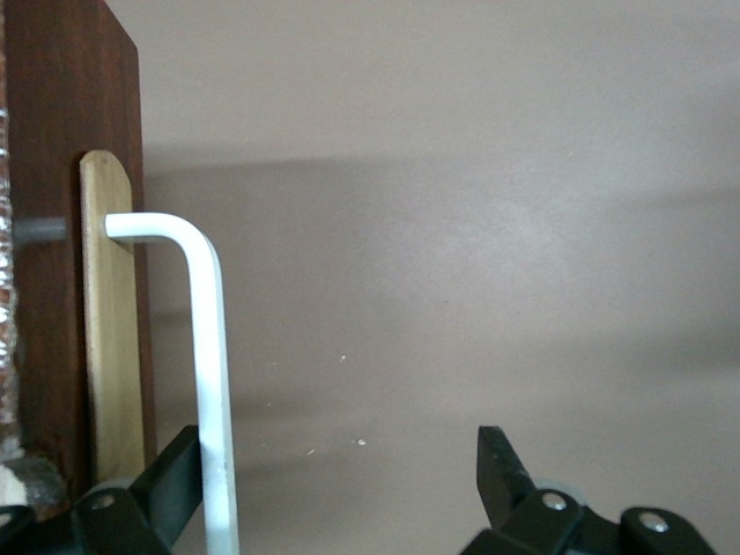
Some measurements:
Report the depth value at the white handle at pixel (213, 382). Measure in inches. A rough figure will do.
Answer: around 5 in
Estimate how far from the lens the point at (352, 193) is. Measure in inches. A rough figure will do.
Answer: around 12 in
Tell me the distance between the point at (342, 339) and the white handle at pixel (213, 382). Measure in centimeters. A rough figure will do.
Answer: around 16 cm
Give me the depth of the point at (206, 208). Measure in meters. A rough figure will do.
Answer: around 0.29 m
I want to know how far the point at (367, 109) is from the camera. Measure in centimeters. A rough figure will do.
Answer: around 30 cm
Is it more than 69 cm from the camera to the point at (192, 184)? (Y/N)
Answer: N
